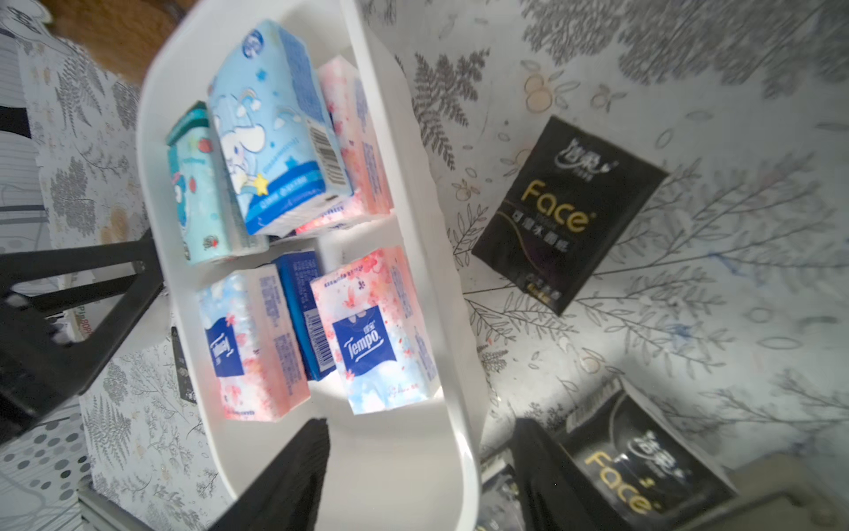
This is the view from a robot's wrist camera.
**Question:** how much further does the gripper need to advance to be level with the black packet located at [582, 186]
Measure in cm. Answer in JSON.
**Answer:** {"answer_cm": 5.2}

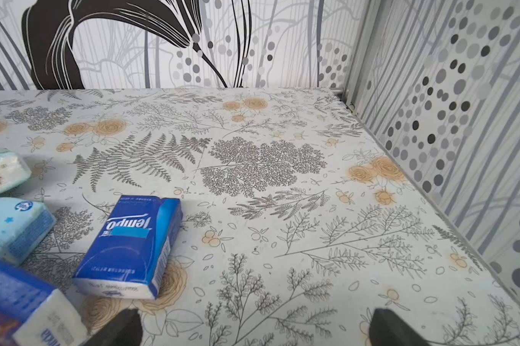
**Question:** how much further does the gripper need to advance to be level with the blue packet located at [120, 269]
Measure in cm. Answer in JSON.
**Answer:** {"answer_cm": 6.4}

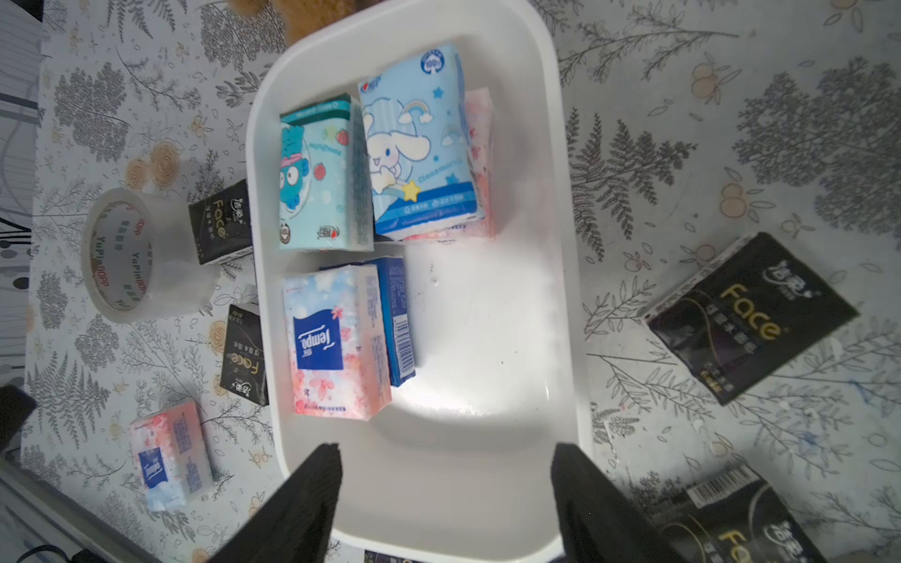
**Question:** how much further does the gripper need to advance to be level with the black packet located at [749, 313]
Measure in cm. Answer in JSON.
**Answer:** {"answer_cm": 5.9}

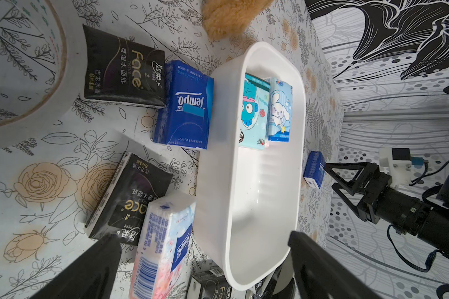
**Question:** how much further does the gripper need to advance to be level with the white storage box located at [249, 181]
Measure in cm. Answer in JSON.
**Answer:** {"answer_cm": 17.3}

